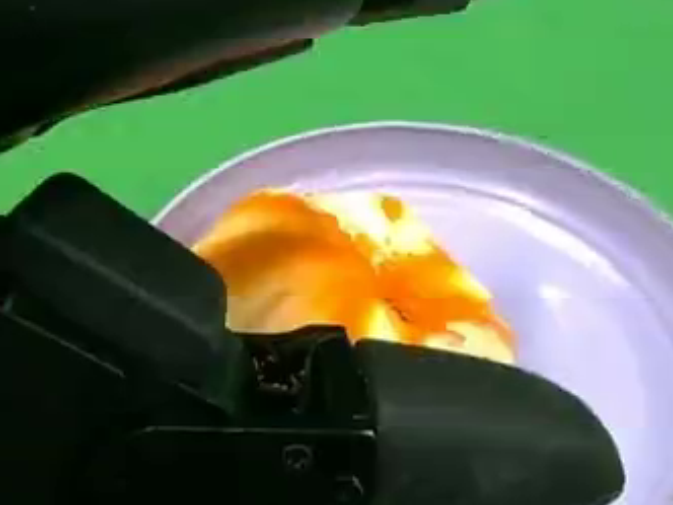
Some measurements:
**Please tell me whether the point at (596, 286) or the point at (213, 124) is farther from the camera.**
The point at (213, 124) lies farther out.

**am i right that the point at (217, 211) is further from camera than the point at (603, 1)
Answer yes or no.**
no

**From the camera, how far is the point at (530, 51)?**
Approximately 42.0 centimetres.

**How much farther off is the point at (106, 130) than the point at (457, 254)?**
About 5.8 centimetres.

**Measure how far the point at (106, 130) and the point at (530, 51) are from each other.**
Roughly 22.1 centimetres.

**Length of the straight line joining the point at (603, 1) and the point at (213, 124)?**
Just about 26.4 centimetres.

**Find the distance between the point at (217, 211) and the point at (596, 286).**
It's about 13.5 centimetres.

